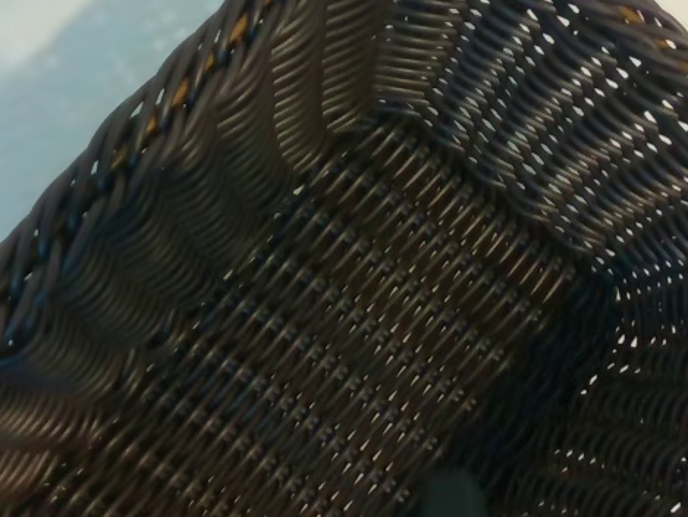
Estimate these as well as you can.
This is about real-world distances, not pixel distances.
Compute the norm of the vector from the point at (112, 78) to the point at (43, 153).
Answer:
about 3.5cm
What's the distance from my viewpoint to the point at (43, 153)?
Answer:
about 25.8cm
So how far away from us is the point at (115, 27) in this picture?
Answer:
about 26.7cm
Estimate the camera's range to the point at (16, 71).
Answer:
about 25.9cm
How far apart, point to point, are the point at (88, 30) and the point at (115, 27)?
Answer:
about 0.9cm
